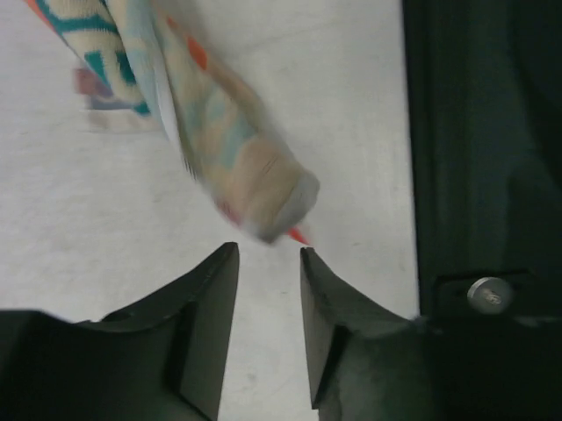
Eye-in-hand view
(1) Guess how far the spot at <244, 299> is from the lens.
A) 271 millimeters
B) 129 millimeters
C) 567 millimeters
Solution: A)
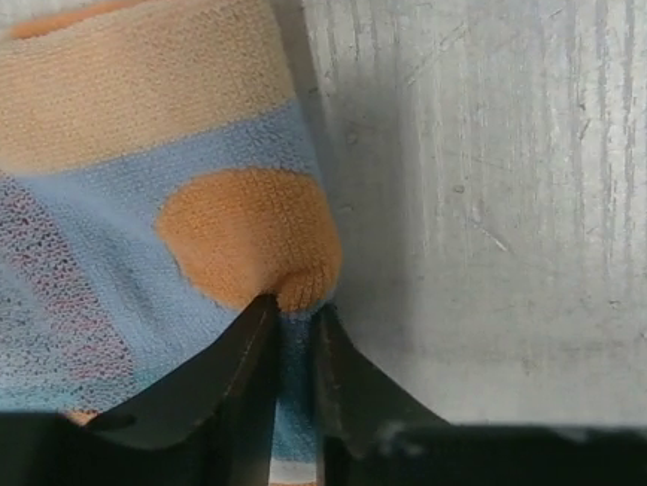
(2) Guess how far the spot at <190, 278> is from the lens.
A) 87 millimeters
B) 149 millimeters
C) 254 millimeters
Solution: B)
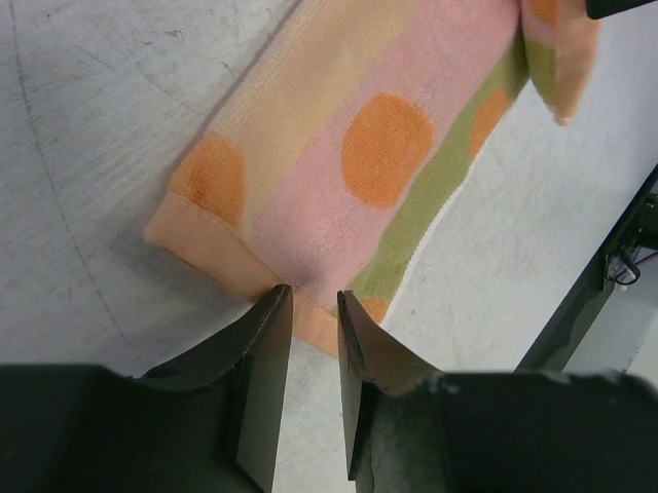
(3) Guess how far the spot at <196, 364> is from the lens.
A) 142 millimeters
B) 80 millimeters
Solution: B)
